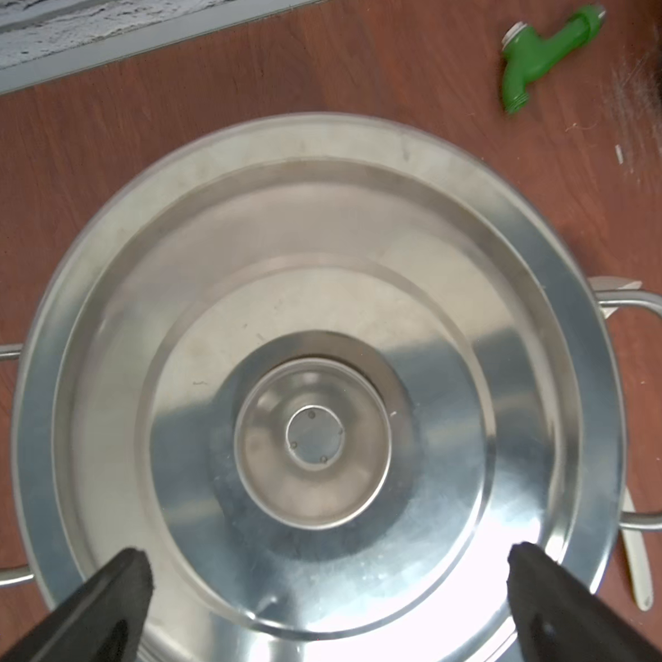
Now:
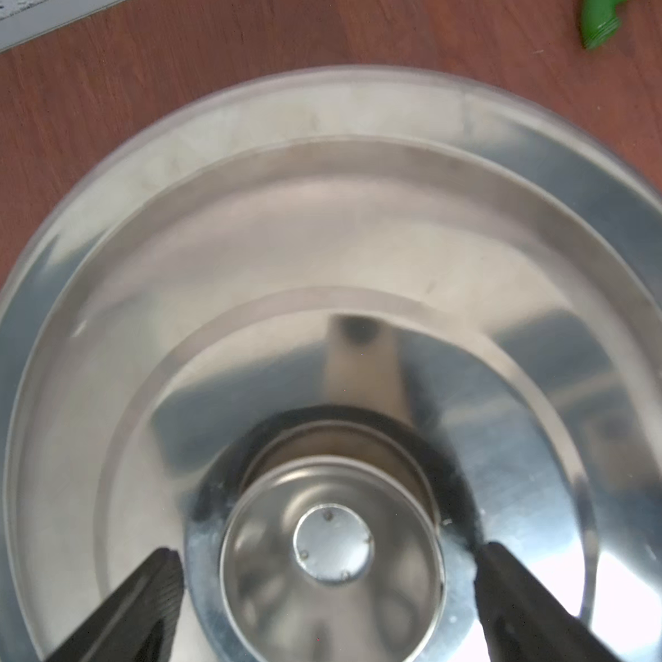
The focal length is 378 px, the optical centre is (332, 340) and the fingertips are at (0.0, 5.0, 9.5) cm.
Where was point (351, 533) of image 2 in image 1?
[328, 427]
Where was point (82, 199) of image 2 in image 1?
[132, 193]
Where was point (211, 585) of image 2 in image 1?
[226, 466]
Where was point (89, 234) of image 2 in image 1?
[138, 217]
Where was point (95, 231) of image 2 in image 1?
[143, 215]
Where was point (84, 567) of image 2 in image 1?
[124, 459]
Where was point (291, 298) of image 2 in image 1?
[290, 260]
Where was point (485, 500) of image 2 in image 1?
[420, 398]
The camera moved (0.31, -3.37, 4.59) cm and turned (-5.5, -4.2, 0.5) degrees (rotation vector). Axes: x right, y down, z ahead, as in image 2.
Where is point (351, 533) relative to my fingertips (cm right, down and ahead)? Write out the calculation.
Match in image 1: (328, 427)
Lens distortion: small
Without the rotation = (328, 427) rotated by (5.5, 4.2, -0.5) degrees = (356, 390)
Parallax in y = 390 - 533 = -143 px
Pixels from centre = 390 - 340 = 50 px
Depth = (focal length * move down - pixels from centre * move ahead) / parallax = (378 * (-3.37) - 50 * 4.59) / (-143) = (-1273.86 - 229.5) / (-143) = -1503.36 / (-143) = 10.5 cm
Right of the camera ~ 0.5 cm
Down from the camera ~ 5.0 cm
From the fingertips = (right, down, depth) - fingertips = (0.5, 5.0, 10.5) - (0.0, 5.0, 9.5) = (0.5, 0.0, 1.0) cm
Would the fingertips close on that exact spot? maybe
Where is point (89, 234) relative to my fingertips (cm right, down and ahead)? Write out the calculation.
Match in image 1: (138, 217)
Lens distortion: small
Without the rotation = (138, 217) rotated by (5.5, 4.2, -0.5) degrees = (164, 182)
Parallax in x = 164 - 89 = 75 px
Pixels from centre = 164 - 332 = -168 px
Depth = (focal length * move right - pixels from centre * move ahead) / parallax = (378 * 0.31 - (-168) * 4.59) / 75 = (117.18 - (-771.12)) / 75 = 888.3 / 75 = 11.8 cm
Right of the camera ~ -7.6 cm
Down from the camera ~ -3.1 cm
From the fingertips = (right, down, depth) - fingertips = (-7.6, -3.1, 11.8) - (0.0, 5.0, 9.5) = (-7.6, -8.1, 2.3) cm
Would the fingertips close on that exact spot? no
